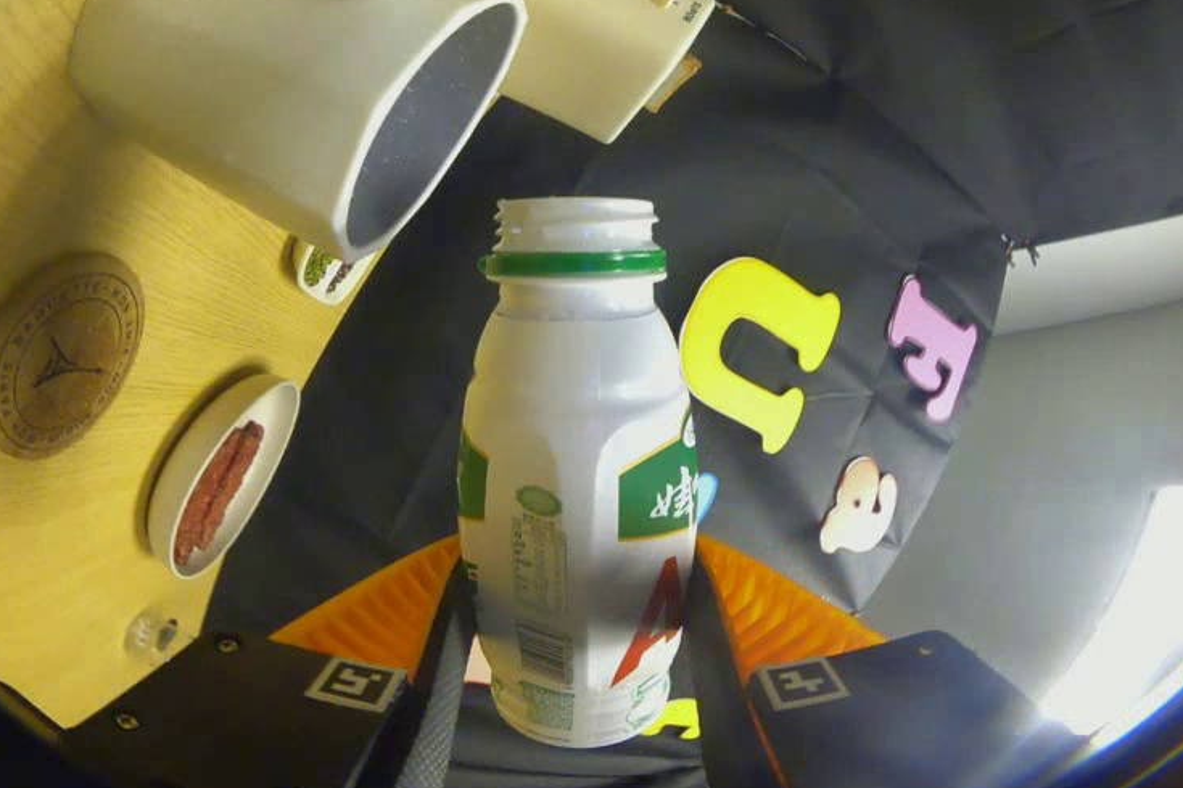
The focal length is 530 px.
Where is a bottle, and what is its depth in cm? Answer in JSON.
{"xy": [578, 436], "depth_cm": 9.3}
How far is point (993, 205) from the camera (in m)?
1.137
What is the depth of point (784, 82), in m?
1.004
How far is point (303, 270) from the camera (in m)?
0.337
